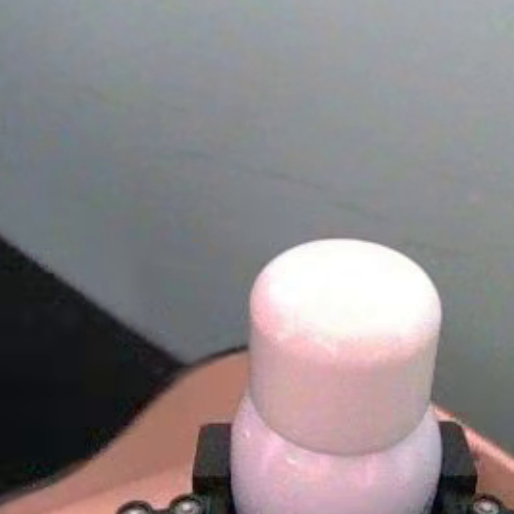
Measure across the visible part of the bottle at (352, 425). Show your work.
True size ≈ 3.7 cm
Endpoints: (233, 425), (436, 425)
Apparent size = 436 − 233 = 203 px
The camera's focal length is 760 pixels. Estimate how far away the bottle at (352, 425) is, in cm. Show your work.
Distance = focal length × true size ÷ apparent size = 760 × 3.7 ÷ 203 = 13.9 cm
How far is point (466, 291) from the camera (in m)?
0.42
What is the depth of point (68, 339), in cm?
62.3
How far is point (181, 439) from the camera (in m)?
0.36
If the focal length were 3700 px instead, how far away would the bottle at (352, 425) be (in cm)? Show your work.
Distance = focal length × true size ÷ apparent size = 3700 × 3.7 ÷ 203 = 67.4 cm
